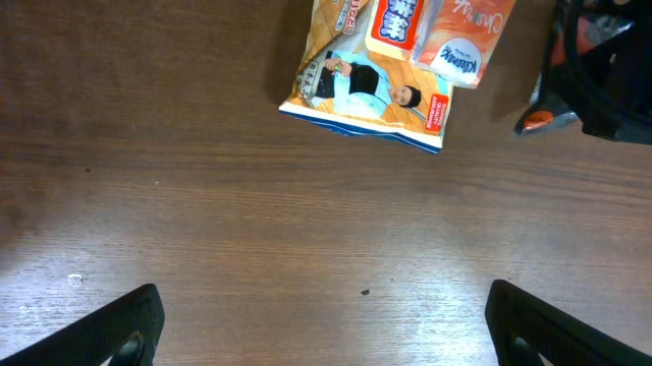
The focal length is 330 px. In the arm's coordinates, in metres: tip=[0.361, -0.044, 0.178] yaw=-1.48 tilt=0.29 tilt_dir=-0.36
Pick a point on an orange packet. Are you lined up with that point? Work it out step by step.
Orange packet: pixel (459, 41)
Going straight down, the gripper lands at: (297, 180)
Offset right in the image ≈ 0.111 m
Offset up in the image ≈ 0.105 m
Image right, in the arm's axes = (cos(yaw), sin(yaw)) = (cos(-1.48), sin(-1.48)) = (0.091, -0.996)
Image up, in the arm's axes = (-sin(yaw), cos(yaw)) = (0.996, 0.091)
Move = offset right · image right + offset up · image up = 0.111 · (0.091, -0.996) + 0.105 · (0.996, 0.091) = (0.115, -0.101) m
Goal = tip + move = (0.361, -0.044) + (0.115, -0.101) = (0.476, -0.145) m
Distance to move = √(0.115² + (-0.101)²) = 0.153 m
Lined up (within 0.02 m)? 0.153 ≥ 0.02, so no
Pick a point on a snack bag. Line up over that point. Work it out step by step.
Snack bag: pixel (377, 92)
Going straight down, the gripper lands at: (297, 180)
Offset right in the image ≈ 0.055 m
Offset up in the image ≈ 0.070 m
Image right, in the arm's axes = (cos(yaw), sin(yaw)) = (cos(-1.48), sin(-1.48)) = (0.091, -0.996)
Image up, in the arm's axes = (-sin(yaw), cos(yaw)) = (0.996, 0.091)
Move = offset right · image right + offset up · image up = 0.055 · (0.091, -0.996) + 0.070 · (0.996, 0.091) = (0.075, -0.048) m
Goal = tip + move = (0.361, -0.044) + (0.075, -0.048) = (0.436, -0.092) m
Distance to move = √(0.075² + (-0.048)²) = 0.089 m
Lined up to begin with (within 0.02 m)? 0.089 ≥ 0.02, so no
